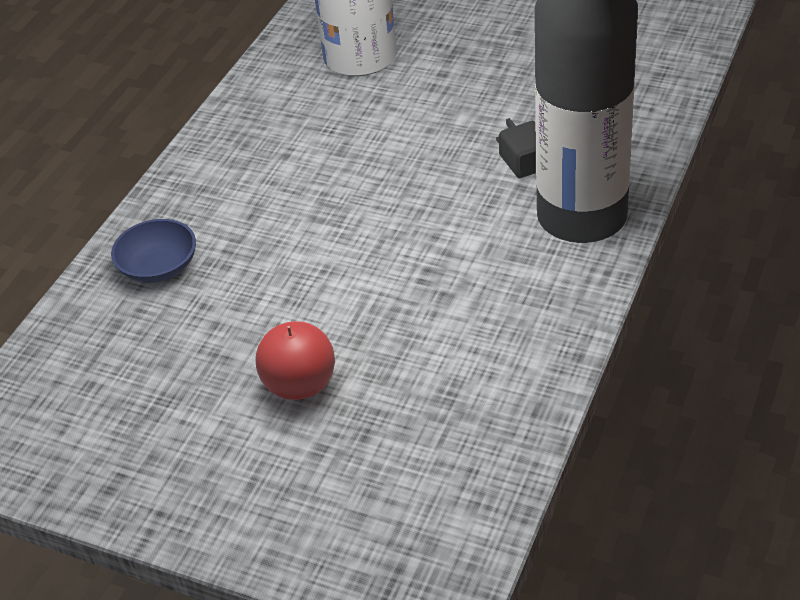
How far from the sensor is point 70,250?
7.588ft

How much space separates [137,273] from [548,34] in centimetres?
45.6

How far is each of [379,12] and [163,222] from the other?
0.342m

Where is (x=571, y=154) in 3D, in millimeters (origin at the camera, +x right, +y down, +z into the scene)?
(154, -131, 1211)

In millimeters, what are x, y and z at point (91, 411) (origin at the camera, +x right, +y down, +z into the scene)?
(-271, 98, 1181)

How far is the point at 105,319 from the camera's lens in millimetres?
1262

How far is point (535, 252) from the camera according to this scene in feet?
4.199

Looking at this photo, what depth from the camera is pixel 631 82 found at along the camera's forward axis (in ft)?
3.875

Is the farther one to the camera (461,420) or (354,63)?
(354,63)

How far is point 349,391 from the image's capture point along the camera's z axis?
117.4 centimetres

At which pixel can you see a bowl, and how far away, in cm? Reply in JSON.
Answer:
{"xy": [154, 250], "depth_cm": 131.9}

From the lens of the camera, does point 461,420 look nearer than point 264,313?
Yes

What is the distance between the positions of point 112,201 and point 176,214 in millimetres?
1078

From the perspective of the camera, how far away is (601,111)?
1.176 meters

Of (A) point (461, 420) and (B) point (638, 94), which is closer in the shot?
(A) point (461, 420)

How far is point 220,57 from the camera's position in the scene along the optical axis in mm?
2691

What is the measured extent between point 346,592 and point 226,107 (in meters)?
0.648

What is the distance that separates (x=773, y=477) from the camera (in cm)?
185.8
